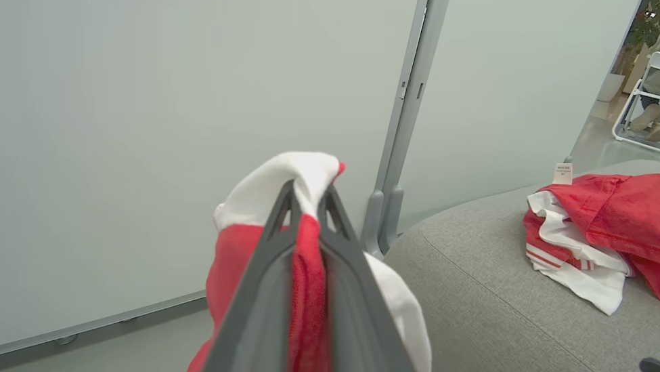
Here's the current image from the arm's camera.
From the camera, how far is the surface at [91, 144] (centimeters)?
roughly 42.0 cm

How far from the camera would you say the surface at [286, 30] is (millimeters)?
roughly 508 mm

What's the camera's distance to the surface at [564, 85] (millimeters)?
roughly 1102 mm

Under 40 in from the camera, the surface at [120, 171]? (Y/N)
Y

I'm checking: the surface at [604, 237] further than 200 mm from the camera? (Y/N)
Y

